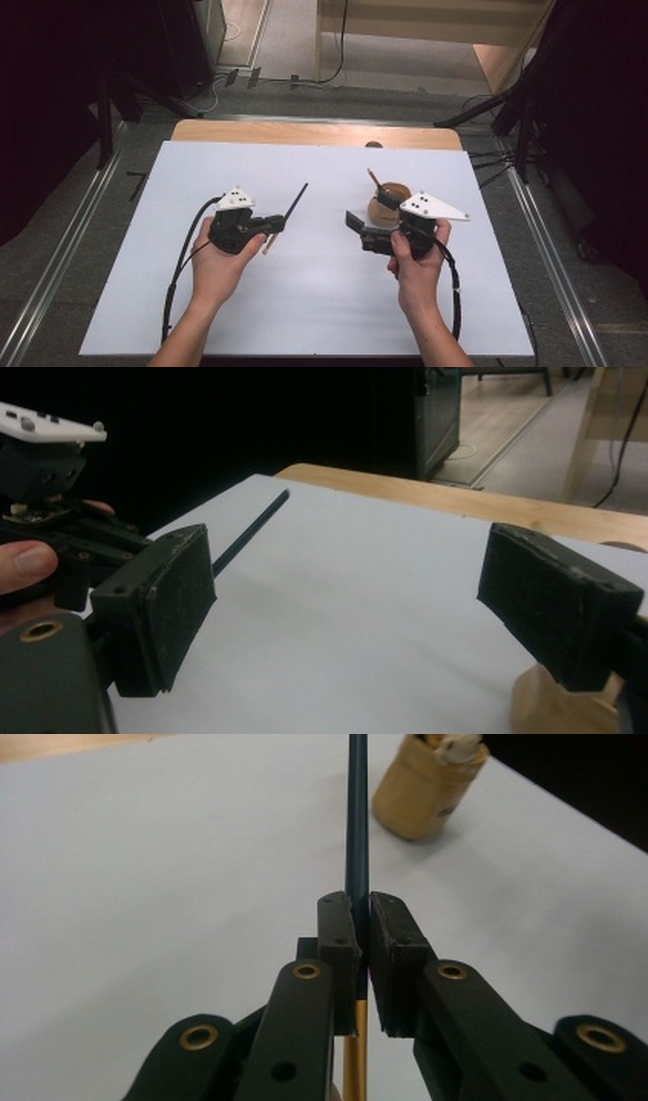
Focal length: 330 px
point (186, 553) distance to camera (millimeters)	83
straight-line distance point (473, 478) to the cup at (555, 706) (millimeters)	1879
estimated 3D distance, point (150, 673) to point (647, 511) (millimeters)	1876
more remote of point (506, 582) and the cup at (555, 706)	cup at (555, 706)
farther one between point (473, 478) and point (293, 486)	point (473, 478)
